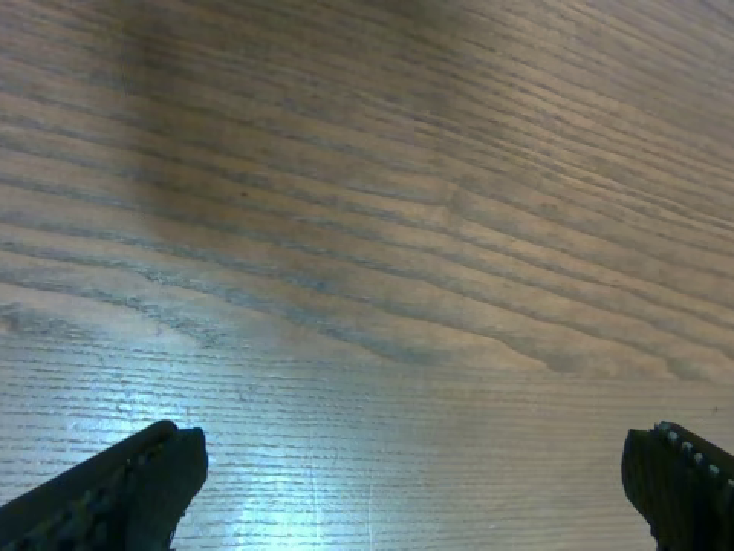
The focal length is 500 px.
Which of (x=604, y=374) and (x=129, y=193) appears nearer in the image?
(x=129, y=193)

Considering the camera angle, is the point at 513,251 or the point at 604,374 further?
the point at 604,374

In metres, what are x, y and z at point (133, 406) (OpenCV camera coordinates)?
(-0.086, 0.049, 0.193)

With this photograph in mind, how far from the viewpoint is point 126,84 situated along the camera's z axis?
177 millimetres

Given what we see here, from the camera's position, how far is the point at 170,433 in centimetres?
9.4

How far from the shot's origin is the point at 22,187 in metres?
0.174

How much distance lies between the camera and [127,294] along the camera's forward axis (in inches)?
7.35

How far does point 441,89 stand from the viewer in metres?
0.204

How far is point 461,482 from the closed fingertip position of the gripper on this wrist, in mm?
160

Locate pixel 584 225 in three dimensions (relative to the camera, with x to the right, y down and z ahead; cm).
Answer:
(10.6, -2.4, 23.2)

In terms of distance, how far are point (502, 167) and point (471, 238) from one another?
0.034m

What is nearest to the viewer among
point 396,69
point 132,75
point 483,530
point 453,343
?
point 132,75

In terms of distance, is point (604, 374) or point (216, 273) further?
point (604, 374)

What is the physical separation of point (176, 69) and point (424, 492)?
20.4cm

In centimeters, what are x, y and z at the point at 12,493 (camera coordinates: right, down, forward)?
(-12.4, 7.7, 18.8)

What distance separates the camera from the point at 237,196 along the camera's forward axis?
0.627 ft

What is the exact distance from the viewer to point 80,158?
0.580 feet

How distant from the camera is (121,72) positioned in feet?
0.577

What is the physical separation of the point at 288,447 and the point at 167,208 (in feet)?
0.348

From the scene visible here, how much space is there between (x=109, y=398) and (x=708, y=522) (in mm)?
189

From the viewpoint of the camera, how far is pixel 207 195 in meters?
0.188

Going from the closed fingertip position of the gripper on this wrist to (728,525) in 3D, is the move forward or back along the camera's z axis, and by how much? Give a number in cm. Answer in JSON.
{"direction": "back", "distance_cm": 2.8}

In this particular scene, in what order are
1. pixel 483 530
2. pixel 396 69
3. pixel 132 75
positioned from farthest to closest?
pixel 483 530
pixel 396 69
pixel 132 75

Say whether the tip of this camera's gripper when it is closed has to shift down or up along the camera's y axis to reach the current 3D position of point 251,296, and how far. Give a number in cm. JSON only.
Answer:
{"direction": "up", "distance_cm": 2.6}

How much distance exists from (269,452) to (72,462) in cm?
6.9

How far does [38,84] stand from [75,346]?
0.088 m

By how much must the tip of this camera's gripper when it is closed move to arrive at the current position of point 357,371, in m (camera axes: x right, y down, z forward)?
(-0.013, 0.007, 0.119)
